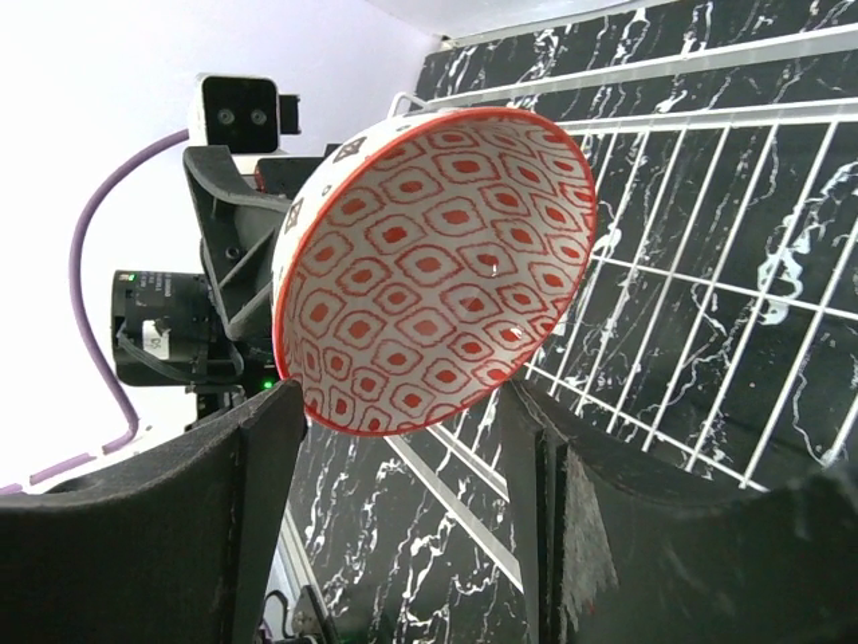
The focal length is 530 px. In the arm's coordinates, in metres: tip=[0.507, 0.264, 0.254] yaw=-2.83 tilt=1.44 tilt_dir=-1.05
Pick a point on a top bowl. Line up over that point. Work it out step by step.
Top bowl: pixel (436, 240)
Going straight down, the gripper lands at: (786, 464)
Gap right in the picture: about -0.019 m
Gap up in the picture: about 0.071 m
Picture right, in the arm's axes = (cos(yaw), sin(yaw)) = (cos(-2.83), sin(-2.83)) = (-0.952, -0.307)
Picture up, in the arm's axes = (-sin(yaw), cos(yaw)) = (0.307, -0.952)
Move = gap right * picture right + gap up * picture up = -0.019 * (-0.952, -0.307) + 0.071 * (0.307, -0.952) = (0.040, -0.062) m
New position = tip + move = (0.507, 0.264) + (0.040, -0.062) = (0.547, 0.202) m
Length of the move = sqrt(0.040^2 + (-0.062)^2) = 0.074 m
Lined up already (within 0.02 m)? 0.074 >= 0.02, so no
